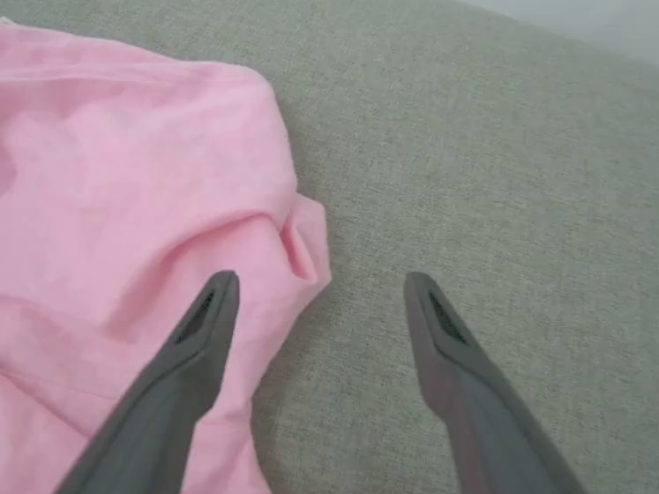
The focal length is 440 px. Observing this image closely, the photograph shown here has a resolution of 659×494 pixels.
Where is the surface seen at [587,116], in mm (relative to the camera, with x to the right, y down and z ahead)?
(166, -85, 279)

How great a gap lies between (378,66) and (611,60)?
0.191 m

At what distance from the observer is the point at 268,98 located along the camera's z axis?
19.8 cm

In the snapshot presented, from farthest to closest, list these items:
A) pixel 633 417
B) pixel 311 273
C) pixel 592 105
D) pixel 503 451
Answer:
pixel 592 105, pixel 633 417, pixel 311 273, pixel 503 451

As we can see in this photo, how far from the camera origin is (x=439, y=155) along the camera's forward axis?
0.241m

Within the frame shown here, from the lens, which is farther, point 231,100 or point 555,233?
point 555,233

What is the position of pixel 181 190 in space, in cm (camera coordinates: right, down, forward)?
(-5.9, -2.2, 16.9)

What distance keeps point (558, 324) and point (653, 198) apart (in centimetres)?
11.5

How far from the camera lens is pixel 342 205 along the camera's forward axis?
0.216m

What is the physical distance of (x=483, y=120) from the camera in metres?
0.258

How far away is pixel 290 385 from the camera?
182 millimetres

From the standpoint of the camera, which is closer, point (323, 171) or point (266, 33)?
point (323, 171)

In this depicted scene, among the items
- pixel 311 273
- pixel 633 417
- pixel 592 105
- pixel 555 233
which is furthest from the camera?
pixel 592 105

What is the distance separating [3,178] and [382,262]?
0.559 ft

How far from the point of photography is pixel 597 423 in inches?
7.72

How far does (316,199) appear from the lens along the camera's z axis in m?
0.215

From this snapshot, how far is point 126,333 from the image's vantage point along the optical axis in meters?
0.166

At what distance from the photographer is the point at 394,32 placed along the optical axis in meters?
0.286

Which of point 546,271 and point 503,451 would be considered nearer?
point 503,451

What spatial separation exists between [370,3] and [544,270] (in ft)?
0.701

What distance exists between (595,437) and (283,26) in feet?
0.911

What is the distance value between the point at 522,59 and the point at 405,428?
0.832 ft

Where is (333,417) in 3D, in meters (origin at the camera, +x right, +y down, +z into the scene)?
(0.001, 0.070, 0.181)
